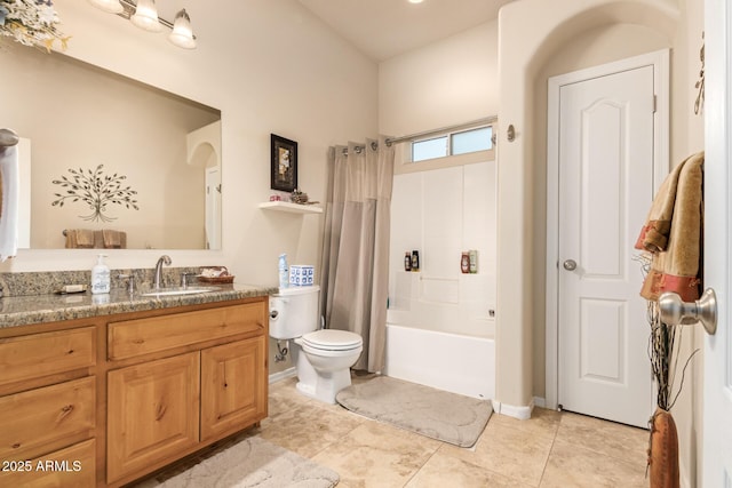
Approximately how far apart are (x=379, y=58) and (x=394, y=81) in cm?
30

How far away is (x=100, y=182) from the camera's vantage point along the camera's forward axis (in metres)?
1.86

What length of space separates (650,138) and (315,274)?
8.47 ft

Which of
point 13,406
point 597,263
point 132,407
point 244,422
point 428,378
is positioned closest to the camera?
point 13,406

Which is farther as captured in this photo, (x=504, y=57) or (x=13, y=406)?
(x=504, y=57)

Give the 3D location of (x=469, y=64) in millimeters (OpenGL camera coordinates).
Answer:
(993, 1723, -3396)

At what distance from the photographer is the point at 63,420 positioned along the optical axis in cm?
126

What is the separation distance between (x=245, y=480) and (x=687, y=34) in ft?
9.57

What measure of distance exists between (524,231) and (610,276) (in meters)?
0.59

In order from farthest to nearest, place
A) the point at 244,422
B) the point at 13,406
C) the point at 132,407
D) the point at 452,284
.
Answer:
the point at 452,284
the point at 244,422
the point at 132,407
the point at 13,406

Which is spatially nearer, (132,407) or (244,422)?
(132,407)

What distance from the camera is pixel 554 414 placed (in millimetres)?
2285

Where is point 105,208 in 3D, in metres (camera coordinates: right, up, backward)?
(-1.38, 0.19, -1.88)

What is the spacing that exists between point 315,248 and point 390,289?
104 cm

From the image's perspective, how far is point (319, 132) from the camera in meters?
3.20

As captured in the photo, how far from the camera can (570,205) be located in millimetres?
2311

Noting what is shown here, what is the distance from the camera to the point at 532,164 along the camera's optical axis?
2.35 metres

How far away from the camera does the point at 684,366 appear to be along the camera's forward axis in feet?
5.01

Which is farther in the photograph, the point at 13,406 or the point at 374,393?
the point at 374,393

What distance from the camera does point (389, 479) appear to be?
164cm

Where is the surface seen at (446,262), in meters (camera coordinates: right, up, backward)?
(0.80, -0.18, -3.50)

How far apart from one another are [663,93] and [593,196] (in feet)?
2.21

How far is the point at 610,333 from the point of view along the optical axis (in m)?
2.20
